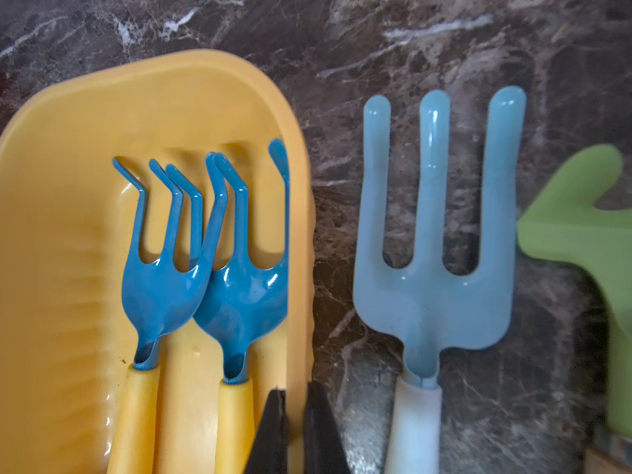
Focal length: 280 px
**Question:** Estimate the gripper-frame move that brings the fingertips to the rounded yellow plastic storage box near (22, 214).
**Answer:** 13.3 cm to the left, then 4.0 cm up, then 6.6 cm forward

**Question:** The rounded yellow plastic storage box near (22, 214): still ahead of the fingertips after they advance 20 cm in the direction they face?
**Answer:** No

